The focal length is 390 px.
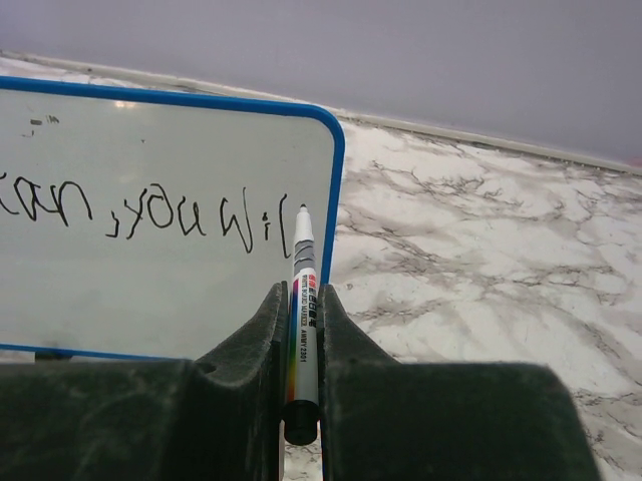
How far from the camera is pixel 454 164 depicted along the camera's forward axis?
0.539m

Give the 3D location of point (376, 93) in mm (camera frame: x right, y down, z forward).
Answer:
(79, -226, 591)

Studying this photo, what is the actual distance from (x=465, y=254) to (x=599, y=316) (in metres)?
0.144

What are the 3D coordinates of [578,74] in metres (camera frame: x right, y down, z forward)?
(0.336, -0.223, 0.513)

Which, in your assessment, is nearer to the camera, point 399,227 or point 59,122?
point 59,122

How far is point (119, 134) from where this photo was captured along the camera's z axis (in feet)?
0.700

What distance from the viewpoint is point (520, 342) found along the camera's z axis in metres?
0.371

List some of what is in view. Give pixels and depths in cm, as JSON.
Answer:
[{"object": "white marker", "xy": [304, 250], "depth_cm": 17.2}]

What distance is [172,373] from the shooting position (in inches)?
1.54

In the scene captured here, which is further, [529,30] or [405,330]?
[529,30]

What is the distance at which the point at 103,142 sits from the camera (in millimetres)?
216

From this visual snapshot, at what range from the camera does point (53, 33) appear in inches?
24.79

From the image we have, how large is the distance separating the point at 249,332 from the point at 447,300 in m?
0.331

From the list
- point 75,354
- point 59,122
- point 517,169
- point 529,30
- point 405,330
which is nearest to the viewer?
point 59,122

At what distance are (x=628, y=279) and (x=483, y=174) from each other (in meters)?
0.206

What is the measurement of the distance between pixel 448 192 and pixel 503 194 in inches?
2.86

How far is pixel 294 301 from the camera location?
138 mm

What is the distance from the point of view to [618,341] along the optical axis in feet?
1.246
